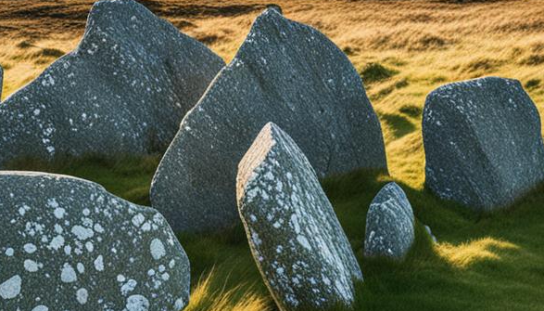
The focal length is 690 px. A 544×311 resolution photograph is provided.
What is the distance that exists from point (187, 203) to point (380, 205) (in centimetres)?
286

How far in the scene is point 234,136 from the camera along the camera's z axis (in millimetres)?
11294

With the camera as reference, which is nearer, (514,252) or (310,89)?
(514,252)

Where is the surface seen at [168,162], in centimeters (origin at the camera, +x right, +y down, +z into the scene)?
(-163, 12, 1075)

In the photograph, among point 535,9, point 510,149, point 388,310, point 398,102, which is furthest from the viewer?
point 535,9

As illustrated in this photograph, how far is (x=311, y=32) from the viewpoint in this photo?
1344 cm

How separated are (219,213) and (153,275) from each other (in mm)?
4278

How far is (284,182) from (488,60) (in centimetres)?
1854

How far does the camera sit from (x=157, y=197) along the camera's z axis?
1073 cm

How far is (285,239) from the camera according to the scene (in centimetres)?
762

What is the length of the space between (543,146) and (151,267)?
9346 millimetres

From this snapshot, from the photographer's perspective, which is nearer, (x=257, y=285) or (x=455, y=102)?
(x=257, y=285)

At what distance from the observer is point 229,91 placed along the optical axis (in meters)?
11.5

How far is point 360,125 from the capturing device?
44.1 ft

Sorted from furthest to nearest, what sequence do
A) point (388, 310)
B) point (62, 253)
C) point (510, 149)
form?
point (510, 149) > point (388, 310) > point (62, 253)

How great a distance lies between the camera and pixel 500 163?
41.1 feet

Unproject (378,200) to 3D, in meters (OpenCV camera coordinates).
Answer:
(1.48, 0.63, 10.43)

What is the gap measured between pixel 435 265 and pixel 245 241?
2678mm

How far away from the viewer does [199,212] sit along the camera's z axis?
10787 millimetres

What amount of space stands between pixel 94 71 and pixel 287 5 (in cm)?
4256

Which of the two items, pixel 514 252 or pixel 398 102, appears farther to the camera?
pixel 398 102

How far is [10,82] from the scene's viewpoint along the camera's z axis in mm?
21384

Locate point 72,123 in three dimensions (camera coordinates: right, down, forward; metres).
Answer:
(-3.97, -0.64, 13.38)
